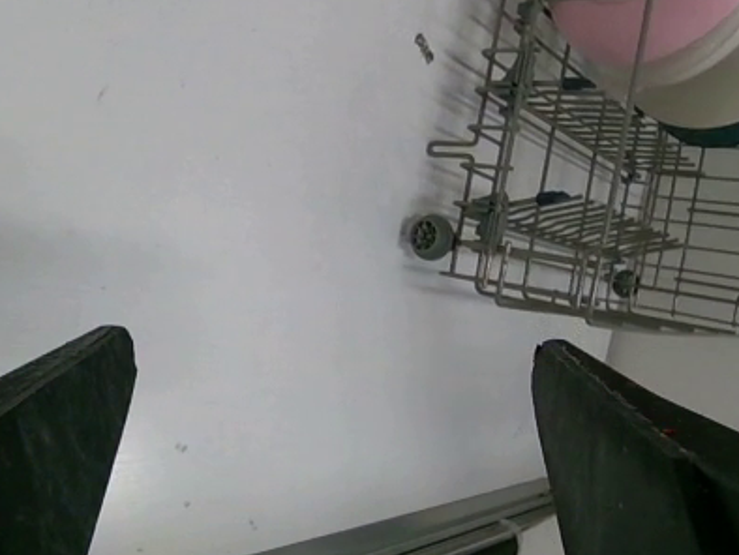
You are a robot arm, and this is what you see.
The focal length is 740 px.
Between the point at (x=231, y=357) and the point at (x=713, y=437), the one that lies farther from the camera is the point at (x=231, y=357).
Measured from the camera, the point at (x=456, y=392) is 701 millimetres away.
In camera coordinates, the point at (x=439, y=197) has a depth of 614 millimetres.
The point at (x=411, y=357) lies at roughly 627 millimetres from the camera.
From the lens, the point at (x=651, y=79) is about 568 millimetres away.
